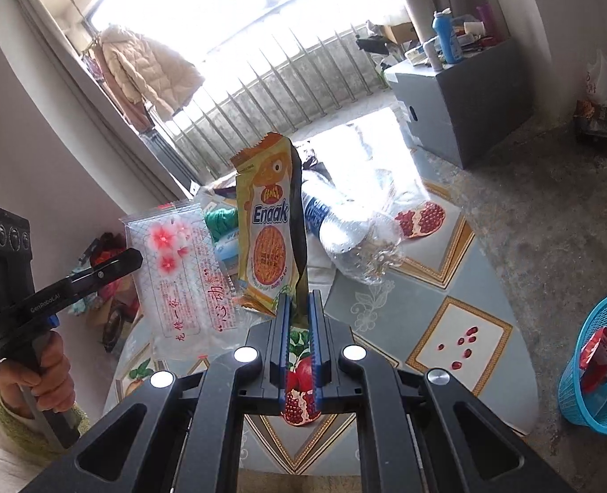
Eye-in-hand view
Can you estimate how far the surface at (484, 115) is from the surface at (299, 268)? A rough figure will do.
111 centimeters.
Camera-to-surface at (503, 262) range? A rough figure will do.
63 centimeters.
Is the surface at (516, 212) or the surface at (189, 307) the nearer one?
The surface at (189, 307).
